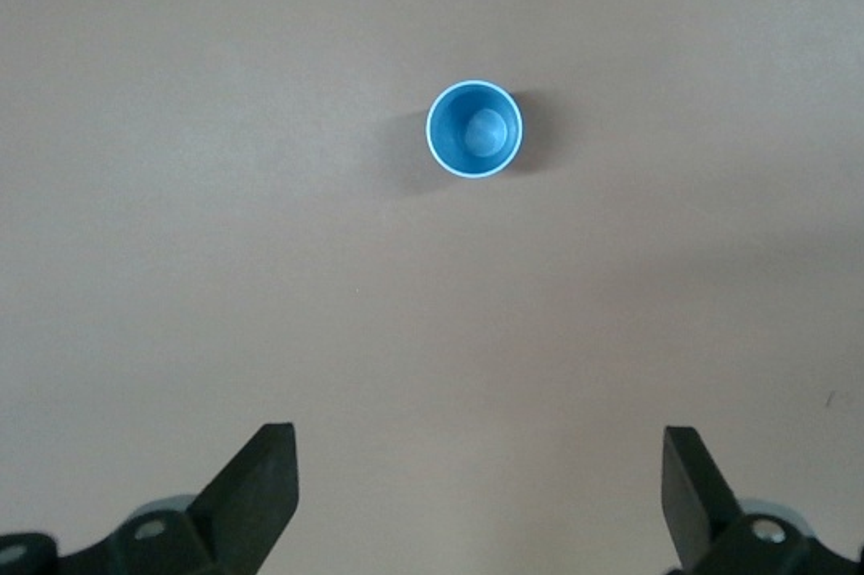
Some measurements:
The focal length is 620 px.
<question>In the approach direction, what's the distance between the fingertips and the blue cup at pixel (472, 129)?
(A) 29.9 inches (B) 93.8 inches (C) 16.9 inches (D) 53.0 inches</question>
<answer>(C) 16.9 inches</answer>
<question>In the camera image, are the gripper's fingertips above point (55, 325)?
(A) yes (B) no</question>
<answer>(B) no</answer>
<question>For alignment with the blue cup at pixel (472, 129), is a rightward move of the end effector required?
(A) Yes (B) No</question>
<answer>(B) No</answer>
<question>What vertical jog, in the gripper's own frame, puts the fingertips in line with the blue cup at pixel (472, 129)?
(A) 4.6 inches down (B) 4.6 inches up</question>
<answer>(B) 4.6 inches up</answer>
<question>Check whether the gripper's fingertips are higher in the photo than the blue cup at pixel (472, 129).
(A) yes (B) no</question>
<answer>(B) no</answer>
